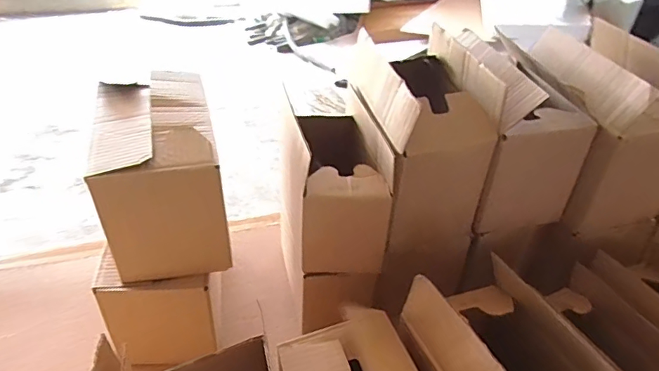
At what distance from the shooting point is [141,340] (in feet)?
1.964

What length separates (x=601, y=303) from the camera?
575mm

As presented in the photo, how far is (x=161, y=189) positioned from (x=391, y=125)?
0.262 m

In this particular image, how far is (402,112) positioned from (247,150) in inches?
83.42

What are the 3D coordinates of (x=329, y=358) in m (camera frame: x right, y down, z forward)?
(0.000, 0.178, 0.492)

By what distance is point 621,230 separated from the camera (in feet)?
2.263

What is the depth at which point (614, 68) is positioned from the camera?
0.600 meters

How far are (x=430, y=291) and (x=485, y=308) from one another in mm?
79

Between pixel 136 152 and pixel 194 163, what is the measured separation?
6.1 cm

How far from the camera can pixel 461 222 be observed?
648 mm

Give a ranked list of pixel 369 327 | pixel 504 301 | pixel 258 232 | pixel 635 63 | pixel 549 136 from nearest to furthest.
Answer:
pixel 369 327 < pixel 504 301 < pixel 549 136 < pixel 635 63 < pixel 258 232

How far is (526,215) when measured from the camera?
2.268ft

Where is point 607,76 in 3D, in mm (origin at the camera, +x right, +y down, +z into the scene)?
(353, -139, 604)

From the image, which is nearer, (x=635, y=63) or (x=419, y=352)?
(x=419, y=352)

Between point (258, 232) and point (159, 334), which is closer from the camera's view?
point (159, 334)

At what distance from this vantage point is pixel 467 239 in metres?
0.669

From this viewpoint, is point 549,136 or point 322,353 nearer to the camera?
point 322,353

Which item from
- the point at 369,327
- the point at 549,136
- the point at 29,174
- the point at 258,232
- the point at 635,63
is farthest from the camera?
the point at 29,174

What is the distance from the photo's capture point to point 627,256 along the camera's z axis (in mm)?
708

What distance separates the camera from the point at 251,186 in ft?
8.000

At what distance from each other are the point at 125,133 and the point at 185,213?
0.369 ft

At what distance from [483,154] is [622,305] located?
230 millimetres

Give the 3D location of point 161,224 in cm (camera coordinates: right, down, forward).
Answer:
(-18.2, 4.2, 51.5)
